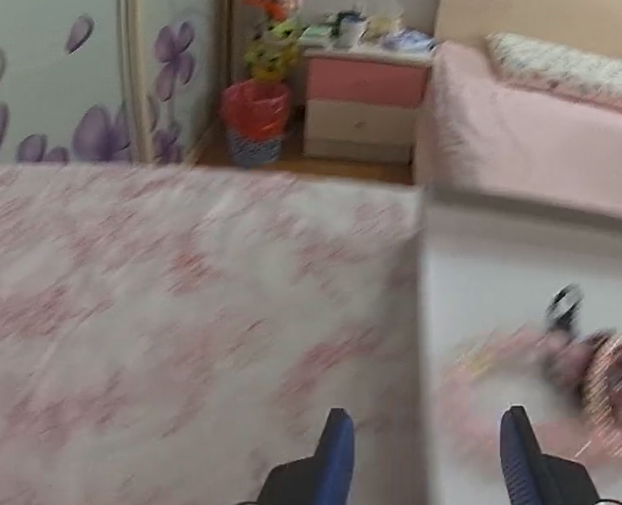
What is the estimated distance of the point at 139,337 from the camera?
0.756 ft

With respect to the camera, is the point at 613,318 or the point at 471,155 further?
the point at 471,155

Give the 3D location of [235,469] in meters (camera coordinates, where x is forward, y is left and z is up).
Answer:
(0.176, 0.032, -0.081)

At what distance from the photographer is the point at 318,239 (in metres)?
0.29

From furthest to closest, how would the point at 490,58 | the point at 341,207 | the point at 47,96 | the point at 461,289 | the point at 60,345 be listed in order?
the point at 490,58, the point at 47,96, the point at 341,207, the point at 461,289, the point at 60,345

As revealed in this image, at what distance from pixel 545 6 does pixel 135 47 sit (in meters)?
1.58

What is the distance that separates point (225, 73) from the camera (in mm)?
2155

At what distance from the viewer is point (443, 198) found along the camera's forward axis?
0.935 ft

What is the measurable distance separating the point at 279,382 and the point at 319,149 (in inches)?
72.46

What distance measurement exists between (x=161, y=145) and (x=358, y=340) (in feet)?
5.16

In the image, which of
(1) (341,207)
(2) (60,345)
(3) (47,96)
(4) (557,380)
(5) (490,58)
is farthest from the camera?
(5) (490,58)

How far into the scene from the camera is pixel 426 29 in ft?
6.45

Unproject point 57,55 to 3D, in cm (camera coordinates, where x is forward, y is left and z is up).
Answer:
(100.1, 62.3, 46.5)

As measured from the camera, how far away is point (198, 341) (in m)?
0.23

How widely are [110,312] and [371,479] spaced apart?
0.16 meters

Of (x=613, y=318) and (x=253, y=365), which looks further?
(x=613, y=318)

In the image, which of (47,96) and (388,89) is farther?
(388,89)

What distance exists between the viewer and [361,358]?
0.22 meters

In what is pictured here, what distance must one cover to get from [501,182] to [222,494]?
3.249 ft

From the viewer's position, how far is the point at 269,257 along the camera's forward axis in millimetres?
281

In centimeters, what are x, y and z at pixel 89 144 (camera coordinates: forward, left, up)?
(122.5, 60.9, 29.5)

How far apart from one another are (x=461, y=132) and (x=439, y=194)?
104.0 centimetres

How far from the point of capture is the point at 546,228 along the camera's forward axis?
280 mm
